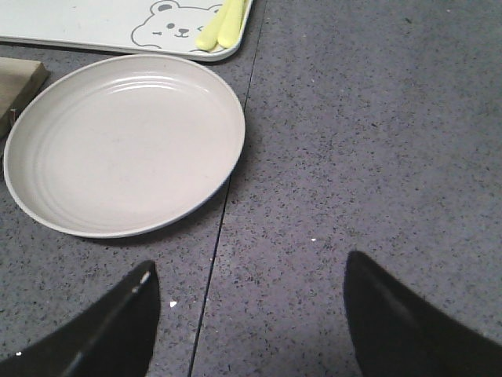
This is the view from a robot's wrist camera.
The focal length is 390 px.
**In the image, to point at the bear drawing at pixel (173, 27), up or down for the end effector?**
Up.

**Is the plate at pixel (129, 141) left or right of the gripper, and by how much?**
Left: 113 millimetres.

**How far away along the pointing direction is the bear drawing at pixel (173, 27) from the gripper fingertips?**
386 millimetres.

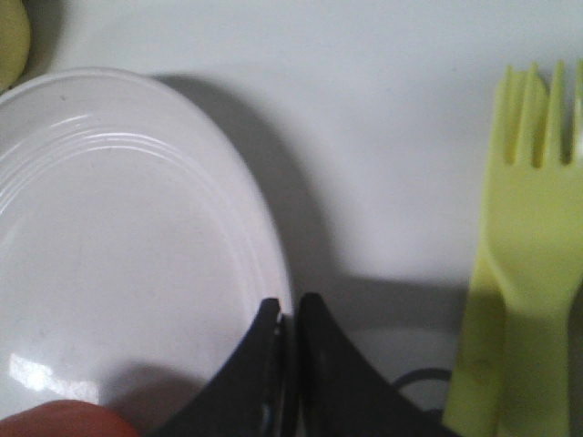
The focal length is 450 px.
**In the image, to point at the lemon at pixel (15, 25), up or down for the end effector?**
Up.

**Is the lemon at pixel (15, 25) left or right of the gripper, and by how much?**
Left: 129 millimetres.

**How far away along the pointing direction is the plate at pixel (142, 259) from the gripper fingertips?**
44 millimetres.

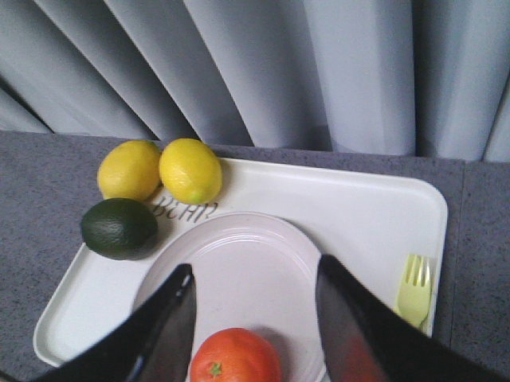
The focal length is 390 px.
**Is the lemon at pixel (190, 167) left or right of the gripper, and by how much?**
Left: 69 millimetres.

**How far away along the pointing direction is the lemon at pixel (190, 167) from the gripper fingertips?**
283 millimetres.

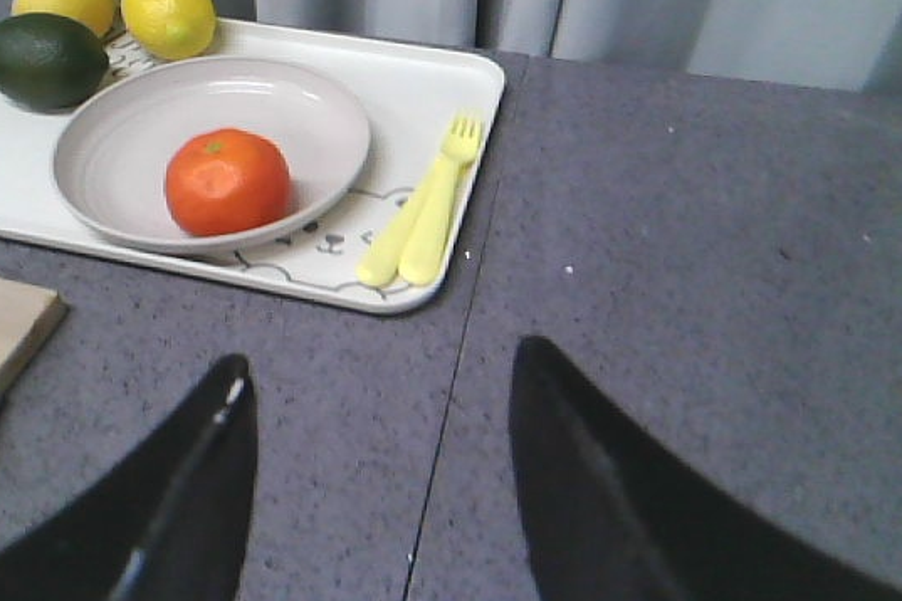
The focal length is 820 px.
**Is the orange at pixel (225, 177) left or right of the gripper, and by how much?**
Left: 87 millimetres.

**How far away along the pointing direction is the orange at pixel (225, 177) from the gripper fingertips?**
324 millimetres.

